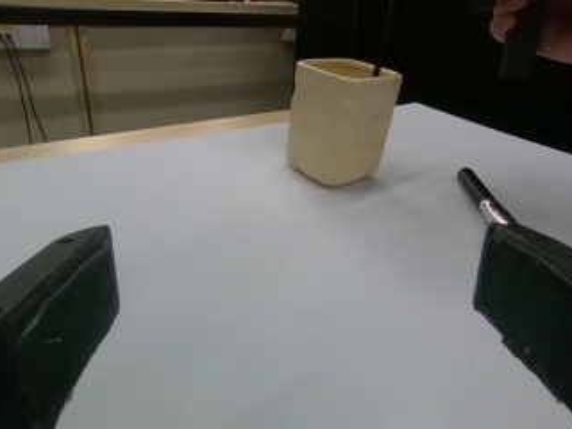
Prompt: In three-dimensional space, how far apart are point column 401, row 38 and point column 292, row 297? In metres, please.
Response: 1.029 m

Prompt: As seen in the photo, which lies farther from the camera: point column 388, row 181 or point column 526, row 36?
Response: Point column 388, row 181

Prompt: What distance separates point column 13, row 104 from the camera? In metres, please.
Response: 1.211 m

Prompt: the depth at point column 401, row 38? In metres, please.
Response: 1.079 m

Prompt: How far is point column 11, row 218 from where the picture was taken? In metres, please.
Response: 0.288 m

